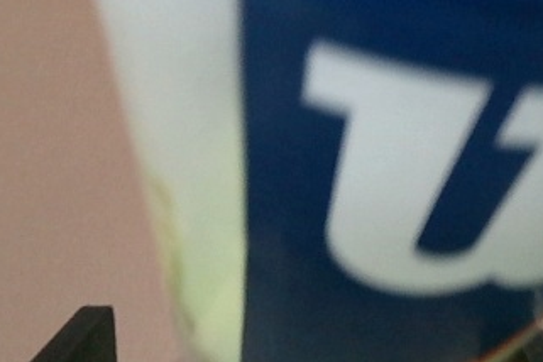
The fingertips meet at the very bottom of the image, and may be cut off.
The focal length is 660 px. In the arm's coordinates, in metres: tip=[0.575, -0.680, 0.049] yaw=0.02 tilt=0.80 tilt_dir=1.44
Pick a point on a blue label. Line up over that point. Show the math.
Blue label: at (486, 78)
Where the gripper would land: (309, 349)
Error right in the image ≈ 0.012 m
Error up in the image ≈ -0.004 m
Image right, in the arm's axes = (cos(yaw), sin(yaw)) = (cos(0.02), sin(0.02)) = (1.000, 0.020)
Image up, in the arm's axes = (-sin(yaw), cos(yaw)) = (-0.020, 1.000)
Move = error right × image right + error up × image up = 0.012 × (1.000, 0.020) + (-0.004) × (-0.020, 1.000) = (0.012, -0.004) m
Goal = tip + move = (0.575, -0.680) + (0.012, -0.004) = (0.587, -0.684) m
Distance to move = √(0.012² + (-0.004)²) = 0.013 m
Lined up before the move (within 0.02 m)? 0.013 < 0.02, so yes
